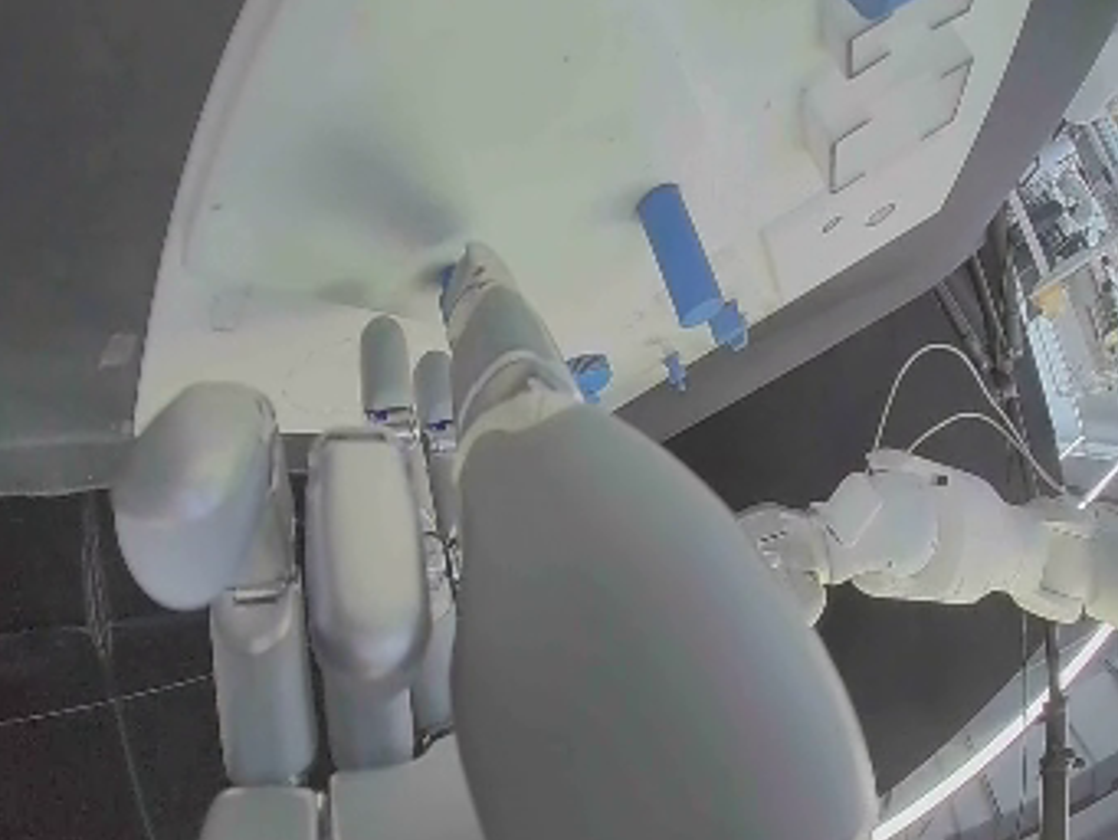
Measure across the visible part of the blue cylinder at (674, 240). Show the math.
True size ~ 4.1 cm
Edges: (655, 187), (704, 319)
Apparent size = sqrt((704 - 655)**2 + (319 - 187)**2) = 141 px
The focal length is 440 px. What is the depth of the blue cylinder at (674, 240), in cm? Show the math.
Distance = focal length * true size / apparent size = 440 * 4.1 / 141 = 12.8 cm
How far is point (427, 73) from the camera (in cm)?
8.0
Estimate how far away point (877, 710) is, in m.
0.82
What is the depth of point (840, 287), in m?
0.37
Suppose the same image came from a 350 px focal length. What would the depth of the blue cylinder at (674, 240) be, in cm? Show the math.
Distance = focal length * true size / apparent size = 350 * 4.1 / 141 = 10.2 cm
